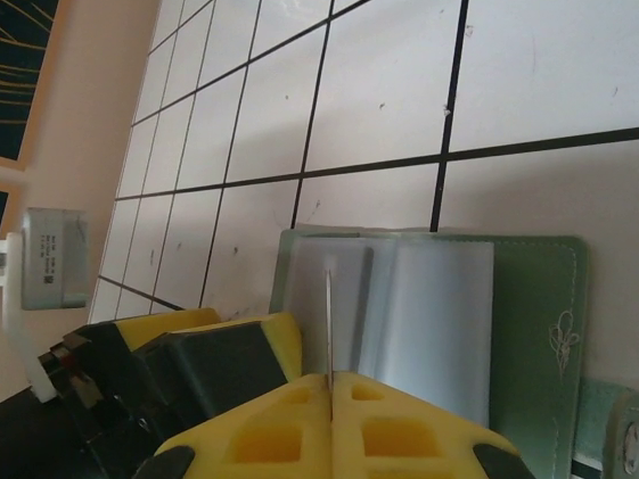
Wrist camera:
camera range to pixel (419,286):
18 cm.
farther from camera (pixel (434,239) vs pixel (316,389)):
Pixel (434,239).
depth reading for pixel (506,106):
17 cm.
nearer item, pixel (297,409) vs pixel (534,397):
Pixel (297,409).
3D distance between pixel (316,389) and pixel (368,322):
12 cm.
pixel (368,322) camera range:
19 cm.
